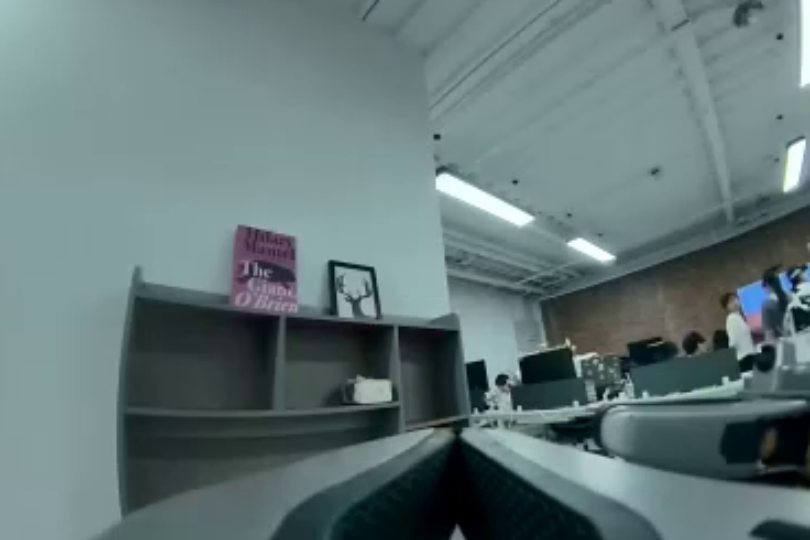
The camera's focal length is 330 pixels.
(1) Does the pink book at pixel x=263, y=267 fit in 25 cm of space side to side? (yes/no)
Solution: Yes.
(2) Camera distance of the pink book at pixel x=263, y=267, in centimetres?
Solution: The pink book at pixel x=263, y=267 sits about 75.4 cm away.
